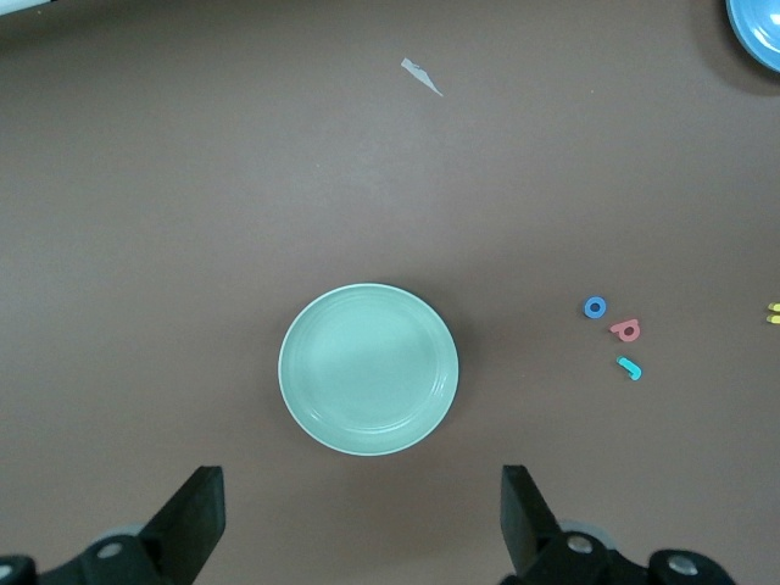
How much more forward travel do the fingers need to be level with the plate seen at (367, 356) in m?
=> 0.372 meters
is it lined up with the plate seen at (367, 356) within 0.023 meters or not
=> Nope
